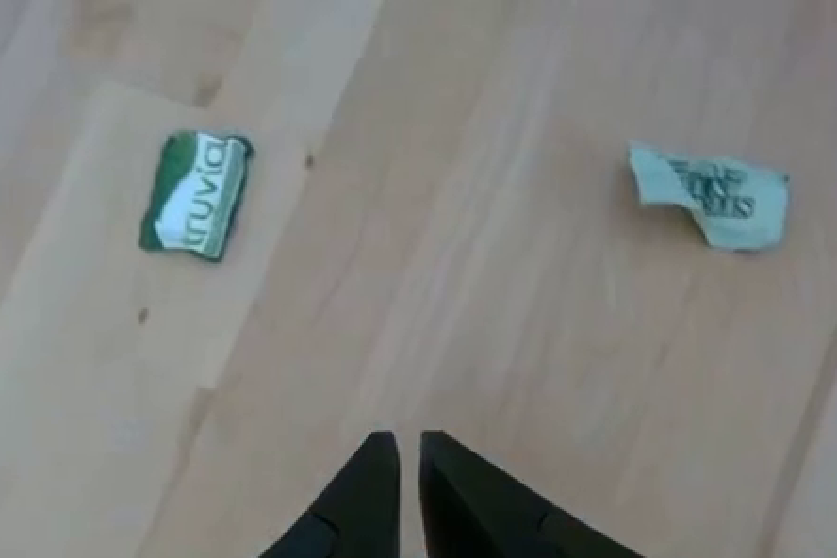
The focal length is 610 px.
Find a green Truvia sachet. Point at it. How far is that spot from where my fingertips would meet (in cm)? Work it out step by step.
Where the fingertips would meet: at (403, 451), depth ≈ 11.0 cm
Green Truvia sachet: at (196, 193), depth ≈ 21.8 cm
Ahead = object depth − fingertip depth = 21.8 − 11.0 = 10.8 cm
Right of the fingertips ≈ -6.4 cm
Down from the fingertips ≈ -7.3 cm
Straight-line distance = √(ahead² + right² + down²) = √(10.8² + (-6.4)² + (-7.3)²) = 14.5 cm
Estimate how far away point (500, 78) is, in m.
0.218
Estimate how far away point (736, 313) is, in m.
0.199
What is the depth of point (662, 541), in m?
0.194
